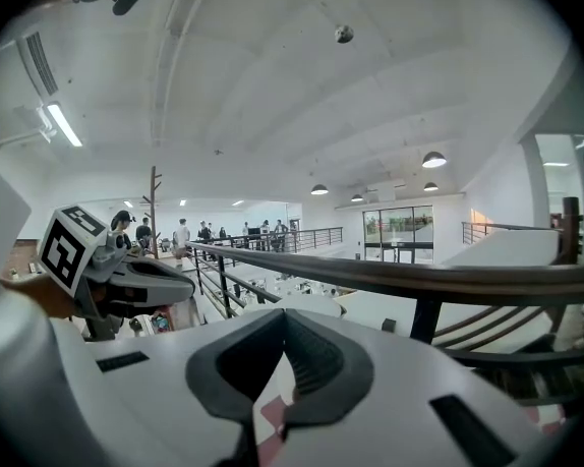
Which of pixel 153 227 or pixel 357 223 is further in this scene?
pixel 357 223

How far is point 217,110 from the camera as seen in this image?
2439 mm

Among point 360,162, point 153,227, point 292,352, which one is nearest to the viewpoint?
point 292,352

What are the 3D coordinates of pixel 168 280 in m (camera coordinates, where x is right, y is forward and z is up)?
(-0.153, 0.153, -0.058)

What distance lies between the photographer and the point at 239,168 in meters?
4.269

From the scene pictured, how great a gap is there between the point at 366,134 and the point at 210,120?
3.791m

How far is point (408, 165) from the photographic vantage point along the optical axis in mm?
4283

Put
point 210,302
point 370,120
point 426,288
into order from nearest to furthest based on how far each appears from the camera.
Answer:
point 426,288 → point 210,302 → point 370,120

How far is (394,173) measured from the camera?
506.8cm

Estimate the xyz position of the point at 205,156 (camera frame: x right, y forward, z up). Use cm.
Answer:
(-239.4, 363.5, 215.5)

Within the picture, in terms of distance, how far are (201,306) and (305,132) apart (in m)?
4.247

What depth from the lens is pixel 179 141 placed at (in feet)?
9.776

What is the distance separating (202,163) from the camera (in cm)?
368.7

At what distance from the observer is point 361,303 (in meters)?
1.891

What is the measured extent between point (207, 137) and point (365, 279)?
14.577 ft

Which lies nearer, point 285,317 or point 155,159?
point 285,317

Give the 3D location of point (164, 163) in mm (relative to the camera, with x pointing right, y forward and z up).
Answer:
(-3373, 3135, 1883)

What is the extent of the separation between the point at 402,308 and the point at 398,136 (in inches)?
160.05

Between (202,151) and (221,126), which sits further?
(202,151)

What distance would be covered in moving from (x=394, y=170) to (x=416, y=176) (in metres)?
0.910

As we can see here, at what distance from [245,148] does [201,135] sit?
1.239 m

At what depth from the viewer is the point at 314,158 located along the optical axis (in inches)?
181.51

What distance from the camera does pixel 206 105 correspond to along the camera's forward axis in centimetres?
222.1
